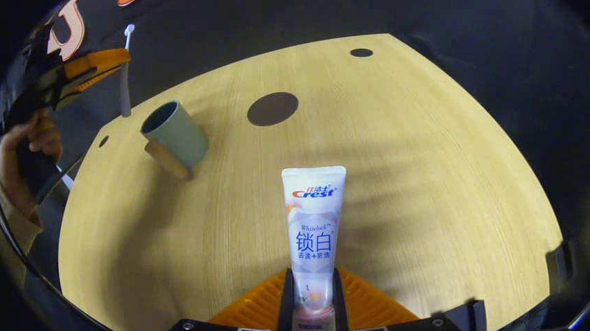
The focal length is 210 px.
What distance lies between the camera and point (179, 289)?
0.617 ft

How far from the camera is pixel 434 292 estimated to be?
4.96 inches

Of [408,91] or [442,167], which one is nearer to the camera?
[442,167]

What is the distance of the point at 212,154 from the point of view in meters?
0.294

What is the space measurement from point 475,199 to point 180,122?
380mm

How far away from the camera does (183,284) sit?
191 millimetres

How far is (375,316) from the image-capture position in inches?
2.76

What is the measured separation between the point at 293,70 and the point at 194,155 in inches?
10.04

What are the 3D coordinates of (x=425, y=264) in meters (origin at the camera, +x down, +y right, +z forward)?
(0.103, 0.123, 0.147)

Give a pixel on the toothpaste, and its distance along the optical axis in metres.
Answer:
(313, 225), 0.112 metres

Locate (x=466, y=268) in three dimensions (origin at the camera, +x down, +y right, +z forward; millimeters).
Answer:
(112, 174, 126)

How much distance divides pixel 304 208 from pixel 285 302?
65mm

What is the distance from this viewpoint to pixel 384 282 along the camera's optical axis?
14.9 centimetres

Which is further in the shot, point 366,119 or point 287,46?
point 287,46

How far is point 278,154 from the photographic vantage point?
0.261m

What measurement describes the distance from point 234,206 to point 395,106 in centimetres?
26.3

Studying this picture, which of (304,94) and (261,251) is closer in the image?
(261,251)

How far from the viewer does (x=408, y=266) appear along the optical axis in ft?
0.496
